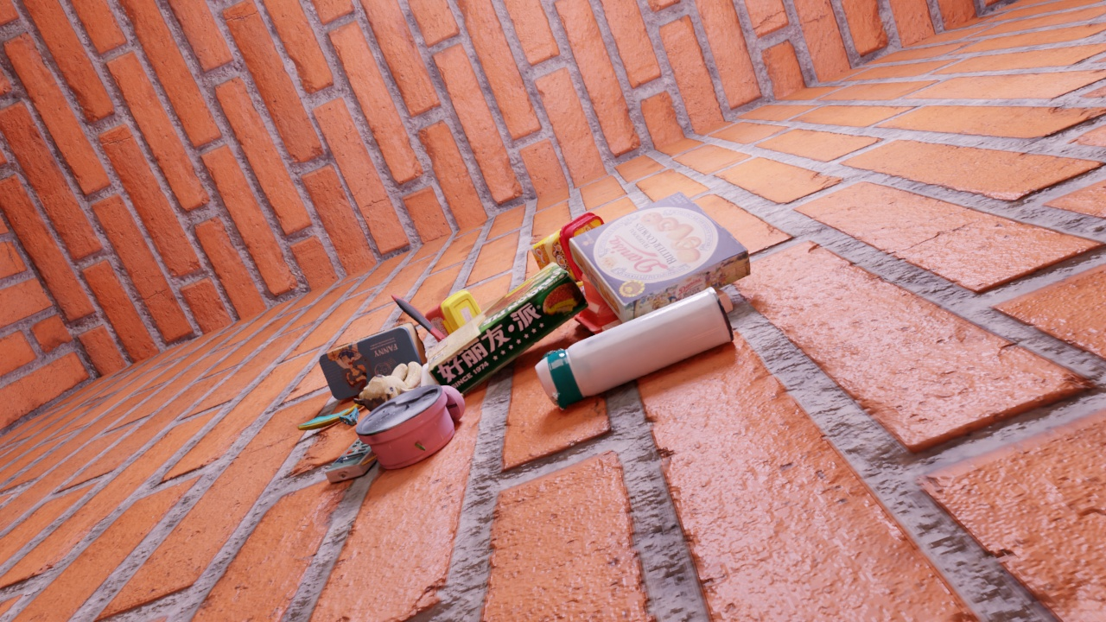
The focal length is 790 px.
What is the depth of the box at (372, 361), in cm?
133.9
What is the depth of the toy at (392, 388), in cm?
118.1
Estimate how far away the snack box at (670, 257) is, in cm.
106.4
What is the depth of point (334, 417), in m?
1.231
